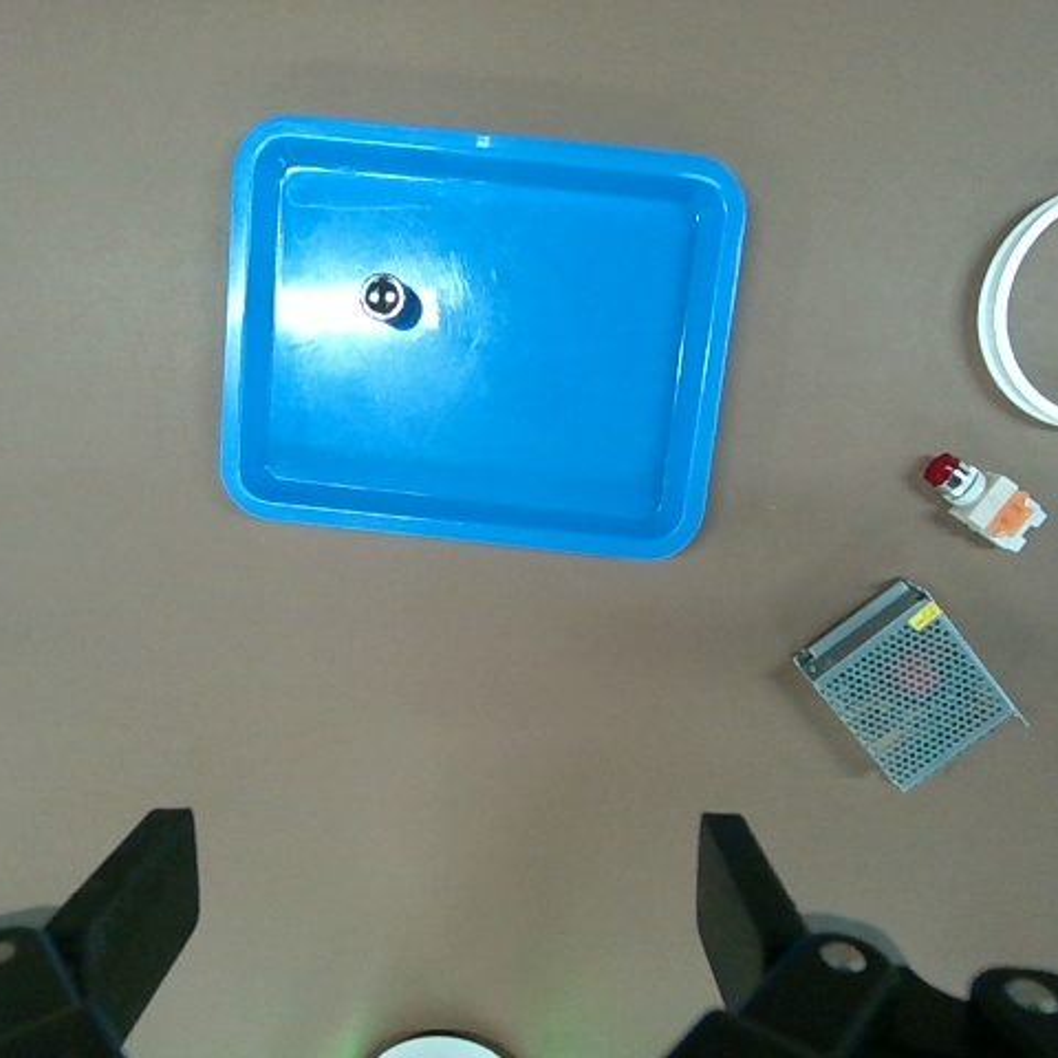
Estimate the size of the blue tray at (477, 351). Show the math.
Real span ~ 33.3 cm
Edges: (231, 310), (726, 363)
Apparent span = sqrt((726 - 231)**2 + (363 - 310)**2) = 498 px
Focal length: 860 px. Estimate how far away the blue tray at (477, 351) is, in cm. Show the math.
Distance = focal length * real span / apparent span = 860 * 33.3 / 498 = 57.5 cm
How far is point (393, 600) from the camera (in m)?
0.631
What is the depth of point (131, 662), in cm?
64.4
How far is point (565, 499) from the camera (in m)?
0.612
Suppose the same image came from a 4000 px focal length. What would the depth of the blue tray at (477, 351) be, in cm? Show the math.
Distance = focal length * real span / apparent span = 4000 * 33.3 / 498 = 267.5 cm
